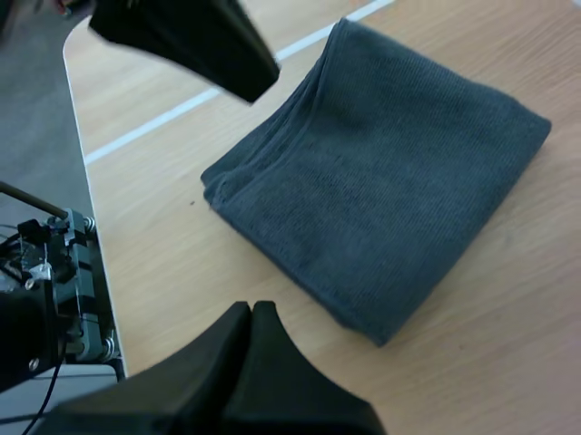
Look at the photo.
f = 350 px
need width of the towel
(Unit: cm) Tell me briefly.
Close to 17.0cm.
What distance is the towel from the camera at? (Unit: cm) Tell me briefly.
Somewhere near 24.2cm.
